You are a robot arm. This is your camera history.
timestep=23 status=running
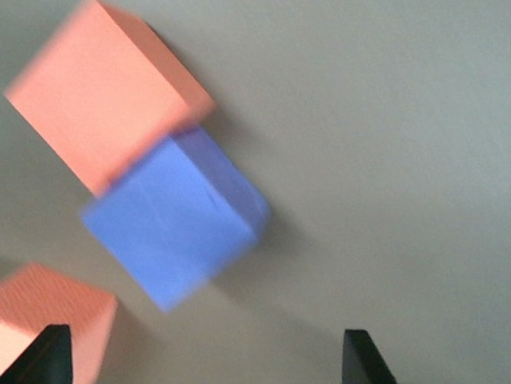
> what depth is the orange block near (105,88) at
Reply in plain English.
Seen from the camera, the orange block near (105,88) lies at a depth of 196 mm.
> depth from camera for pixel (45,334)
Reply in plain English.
The picture puts pixel (45,334) at a depth of 138 mm.
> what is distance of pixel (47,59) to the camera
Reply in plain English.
The camera depth at pixel (47,59) is 196 mm.
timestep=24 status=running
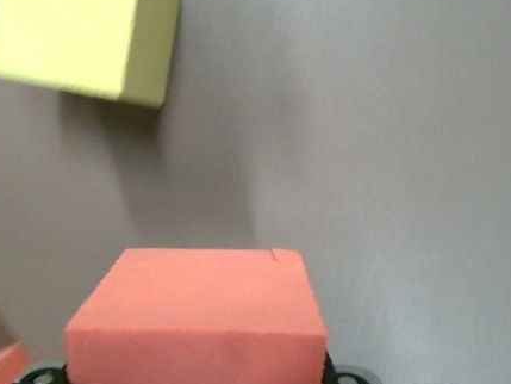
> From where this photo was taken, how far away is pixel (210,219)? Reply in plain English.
Looking through the camera, pixel (210,219) is about 255 mm away.
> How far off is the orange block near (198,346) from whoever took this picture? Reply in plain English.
From the viewpoint of this photo, the orange block near (198,346) is 110 mm away.
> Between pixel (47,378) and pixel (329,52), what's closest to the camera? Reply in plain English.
Pixel (47,378) and pixel (329,52) differ in depth, and the closer of them is pixel (47,378).
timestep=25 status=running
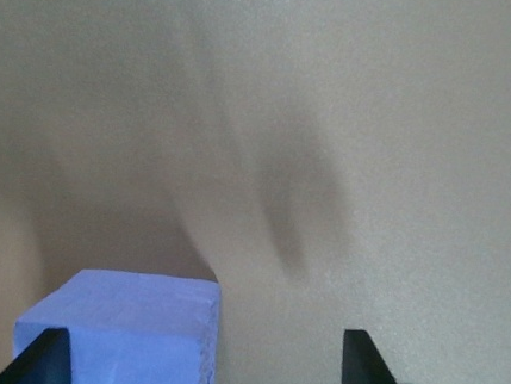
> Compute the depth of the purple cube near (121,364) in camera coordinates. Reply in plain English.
Relative to the camera, the purple cube near (121,364) sits at a depth of 143 mm.
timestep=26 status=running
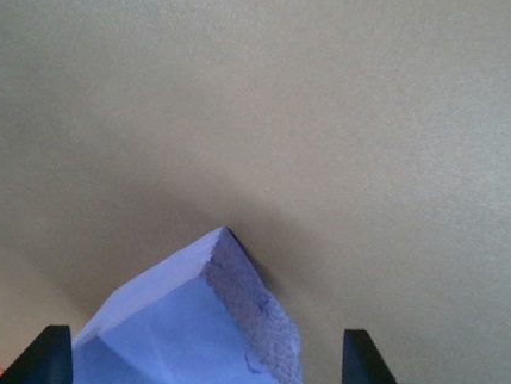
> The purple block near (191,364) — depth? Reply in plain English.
The purple block near (191,364) has a depth from the camera of 146 mm.
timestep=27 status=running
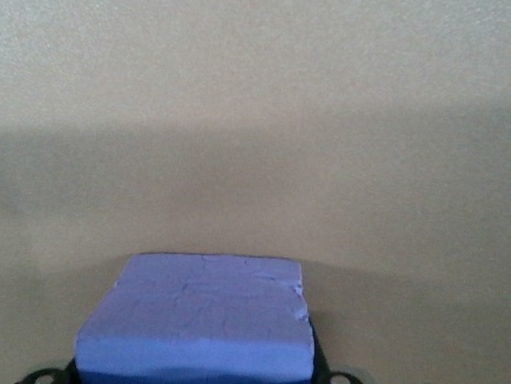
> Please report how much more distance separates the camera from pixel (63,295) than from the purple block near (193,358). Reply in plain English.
How much farther pixel (63,295) is than the purple block near (193,358) from the camera: 62 mm.
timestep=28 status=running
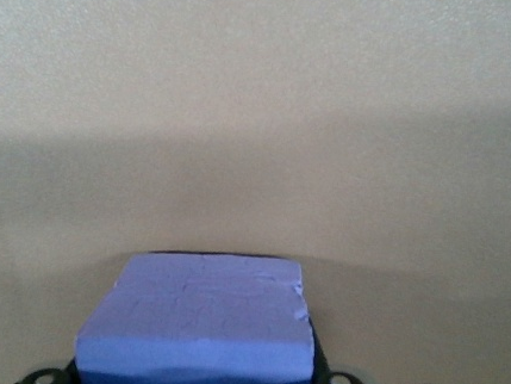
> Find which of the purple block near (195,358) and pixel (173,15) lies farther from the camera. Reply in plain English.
In this photo, of the purple block near (195,358) and pixel (173,15), the more distant one is pixel (173,15).
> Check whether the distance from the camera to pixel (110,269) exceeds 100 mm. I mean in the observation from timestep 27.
yes
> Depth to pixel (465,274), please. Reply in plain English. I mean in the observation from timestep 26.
From the lens, pixel (465,274) is about 197 mm away.
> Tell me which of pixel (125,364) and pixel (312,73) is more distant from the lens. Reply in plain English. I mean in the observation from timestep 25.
Between pixel (312,73) and pixel (125,364), the one that lies farther from the camera is pixel (312,73).
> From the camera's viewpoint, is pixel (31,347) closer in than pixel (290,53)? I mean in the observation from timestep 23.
yes
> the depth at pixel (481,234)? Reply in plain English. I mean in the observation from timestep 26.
The depth of pixel (481,234) is 194 mm.
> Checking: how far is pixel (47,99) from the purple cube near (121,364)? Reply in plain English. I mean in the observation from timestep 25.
The segment joining pixel (47,99) and the purple cube near (121,364) has a length of 114 mm.
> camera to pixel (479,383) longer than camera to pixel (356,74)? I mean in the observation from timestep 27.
yes
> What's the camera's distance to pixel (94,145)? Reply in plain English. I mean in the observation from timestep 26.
In camera coordinates, pixel (94,145) has a depth of 197 mm.
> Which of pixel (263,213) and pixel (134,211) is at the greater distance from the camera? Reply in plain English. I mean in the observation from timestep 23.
Seen from the camera, of pixel (263,213) and pixel (134,211) the further one is pixel (263,213).
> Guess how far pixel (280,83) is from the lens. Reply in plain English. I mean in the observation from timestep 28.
The z-distance from the camera to pixel (280,83) is 156 mm.
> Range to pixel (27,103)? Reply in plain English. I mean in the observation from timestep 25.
Pixel (27,103) appears at a camera distance of 190 mm.
